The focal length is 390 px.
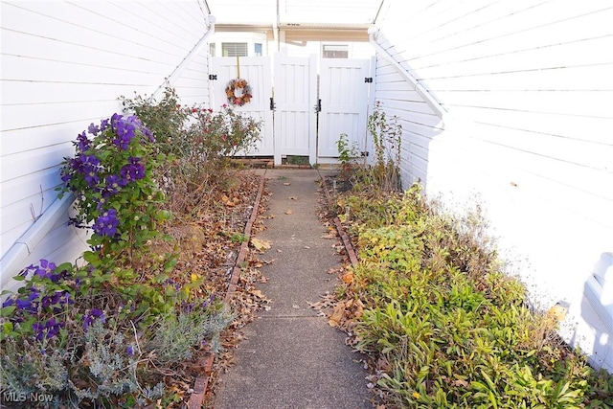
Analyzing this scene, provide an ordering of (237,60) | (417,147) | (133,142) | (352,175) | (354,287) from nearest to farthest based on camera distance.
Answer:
(133,142) → (354,287) → (417,147) → (352,175) → (237,60)

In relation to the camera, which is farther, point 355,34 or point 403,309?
point 355,34

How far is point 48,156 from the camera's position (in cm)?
290

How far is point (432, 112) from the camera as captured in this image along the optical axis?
5.09 m

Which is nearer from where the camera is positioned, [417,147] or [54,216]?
[54,216]

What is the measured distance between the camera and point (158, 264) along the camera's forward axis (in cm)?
308

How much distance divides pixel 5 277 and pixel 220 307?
1.39 m

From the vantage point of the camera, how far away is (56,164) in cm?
301

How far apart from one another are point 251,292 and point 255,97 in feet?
18.9

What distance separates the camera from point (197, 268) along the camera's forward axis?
3893mm

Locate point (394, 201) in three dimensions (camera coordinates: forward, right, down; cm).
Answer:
(534, 120, -4)

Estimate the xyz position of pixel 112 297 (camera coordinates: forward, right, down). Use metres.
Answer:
(2.57, -1.27, 0.61)

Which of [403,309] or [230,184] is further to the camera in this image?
[230,184]

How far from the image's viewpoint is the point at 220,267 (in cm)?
411

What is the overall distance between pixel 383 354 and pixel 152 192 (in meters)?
2.05

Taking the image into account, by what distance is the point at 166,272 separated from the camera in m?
2.87

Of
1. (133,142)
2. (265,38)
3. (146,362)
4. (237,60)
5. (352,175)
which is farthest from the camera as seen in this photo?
(265,38)

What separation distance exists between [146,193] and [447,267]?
8.75ft

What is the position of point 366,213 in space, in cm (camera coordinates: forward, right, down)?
(532, 81, 12)

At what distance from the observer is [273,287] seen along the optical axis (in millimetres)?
3895

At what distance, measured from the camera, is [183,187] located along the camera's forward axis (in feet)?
15.2

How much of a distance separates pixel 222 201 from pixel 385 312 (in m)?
3.42

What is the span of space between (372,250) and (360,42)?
8190mm
